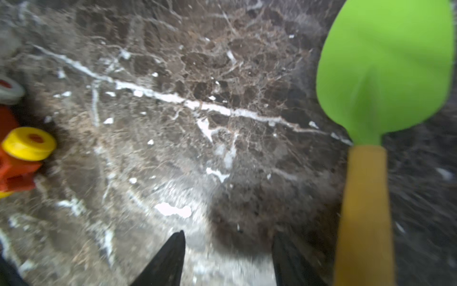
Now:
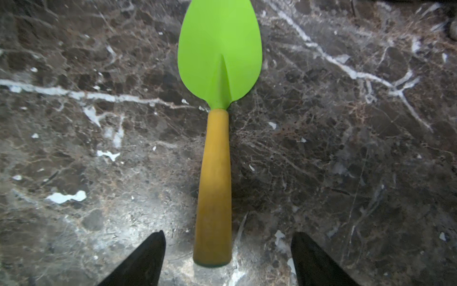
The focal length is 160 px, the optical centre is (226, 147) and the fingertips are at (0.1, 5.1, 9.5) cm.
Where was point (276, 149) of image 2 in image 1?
[445, 209]
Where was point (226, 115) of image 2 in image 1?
[385, 156]
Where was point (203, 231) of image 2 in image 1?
out of view
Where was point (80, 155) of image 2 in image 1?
[189, 169]
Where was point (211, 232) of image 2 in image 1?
out of view
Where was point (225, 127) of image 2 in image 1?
[384, 174]
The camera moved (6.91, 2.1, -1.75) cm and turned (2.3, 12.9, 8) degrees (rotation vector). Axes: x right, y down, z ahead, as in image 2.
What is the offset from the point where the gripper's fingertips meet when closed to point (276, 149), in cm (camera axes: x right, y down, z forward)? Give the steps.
Match in image 1: (445, 209)
Lens distortion: small
Corrected for the turn = (445, 209) rotated by (-2.3, -12.9, -8) degrees = (371, 179)
Parallax in x = 371 - 276 = 95 px
Pixels from centre = 371 - 226 = 145 px
Depth = (focal length * move right - pixels from centre * move ahead) / parallax = (160 * 6.91 - 145 * (-1.75)) / 95 = (1105.6 - (-253.75)) / 95 = 1359.35 / 95 = 14.3 cm
Right of the camera = (x - centre x) * depth / focal length = (276 - 226) * 14.3 / 160 = 4.5 cm
Down from the camera = (y - centre y) * depth / focal length = (149 - 147) * 14.3 / 160 = 0.2 cm
From the fingertips = (right, down, depth) - fingertips = (4.5, 0.2, 14.3) - (0.1, 5.1, 9.5) = (4.4, -4.9, 4.8) cm
Is that point where the fingertips would close? no
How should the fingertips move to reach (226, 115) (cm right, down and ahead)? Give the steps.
Match in image 1: (385, 156)
Lens distortion: small
Corrected for the turn = (385, 156) rotated by (-2.3, -12.9, -8) degrees = (326, 144)
Parallax in x = 326 - 226 = 100 px
Pixels from centre = 326 - 226 = 100 px
Depth = (focal length * move right - pixels from centre * move ahead) / parallax = (160 * 6.91 - 100 * (-1.75)) / 100 = (1105.6 - (-175)) / 100 = 1280.6 / 100 = 12.8 cm
Right of the camera: about 0.1 cm
Down from the camera: about -2.3 cm
From the fingertips = (right, down, depth) - fingertips = (0.1, -2.3, 12.8) - (0.1, 5.1, 9.5) = (0.0, -7.4, 3.3) cm
Is that point where the fingertips would close? no
